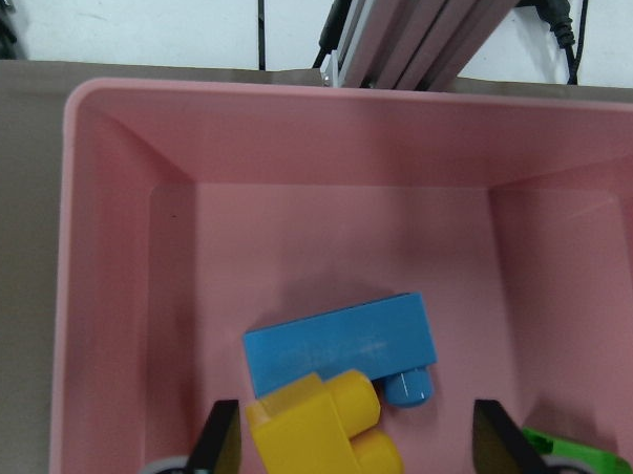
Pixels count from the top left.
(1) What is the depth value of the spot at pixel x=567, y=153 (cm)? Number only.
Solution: 28.5
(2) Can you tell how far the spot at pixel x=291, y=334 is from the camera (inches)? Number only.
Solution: 10.5
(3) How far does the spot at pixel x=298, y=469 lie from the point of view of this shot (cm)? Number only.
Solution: 23.2
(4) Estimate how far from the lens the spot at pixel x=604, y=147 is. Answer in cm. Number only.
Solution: 27.8
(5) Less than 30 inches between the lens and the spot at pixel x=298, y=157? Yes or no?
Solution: Yes
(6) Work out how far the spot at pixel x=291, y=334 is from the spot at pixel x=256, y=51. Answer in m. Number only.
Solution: 0.221
